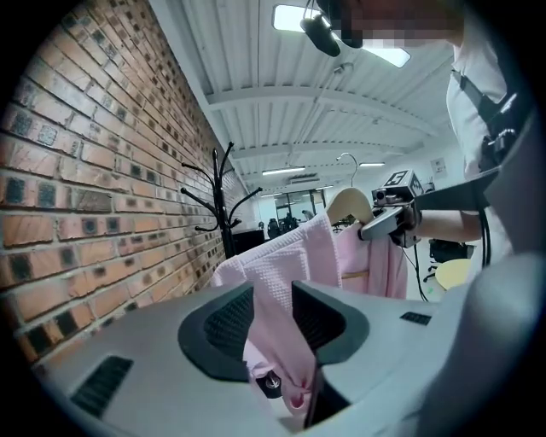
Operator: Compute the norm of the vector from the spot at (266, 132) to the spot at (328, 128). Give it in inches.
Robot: 61.2 in
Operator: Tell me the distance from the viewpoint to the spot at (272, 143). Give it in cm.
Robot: 321.6 cm
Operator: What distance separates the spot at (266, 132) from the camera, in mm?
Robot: 2686 mm
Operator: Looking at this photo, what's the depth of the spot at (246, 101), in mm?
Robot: 1425 mm
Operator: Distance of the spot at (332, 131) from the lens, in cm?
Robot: 289.9 cm
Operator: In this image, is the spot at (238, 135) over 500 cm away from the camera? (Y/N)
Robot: N
